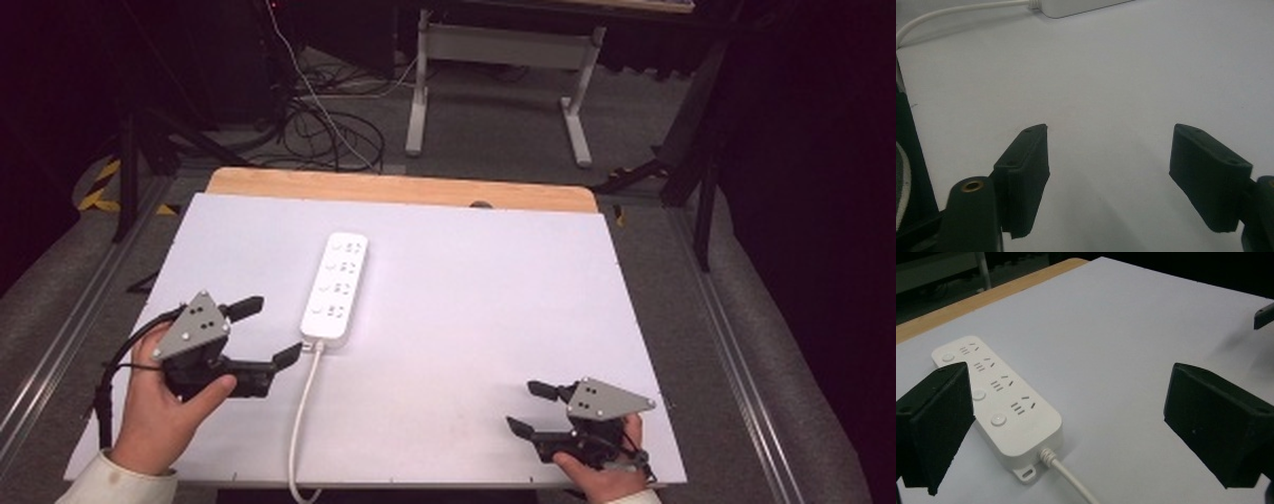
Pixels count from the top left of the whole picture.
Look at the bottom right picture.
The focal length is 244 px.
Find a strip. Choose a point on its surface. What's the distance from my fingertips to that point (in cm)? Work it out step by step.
Where the fingertips would meet: pixel (1073, 390), depth ≈ 11.2 cm
Strip: pixel (996, 400), depth ≈ 25.4 cm
Ahead = object depth - fingertip depth = 25.4 - 11.2 = 14.2 cm
Right of the fingertips ≈ -6.8 cm
Down from the fingertips ≈ 1.2 cm
Distance = √(ahead² + right² + down²) = √(14.2² + (-6.8)² + 1.2²) = 15.8 cm
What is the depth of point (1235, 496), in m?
0.211
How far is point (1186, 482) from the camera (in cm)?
22.1
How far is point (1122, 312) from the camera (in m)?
0.441
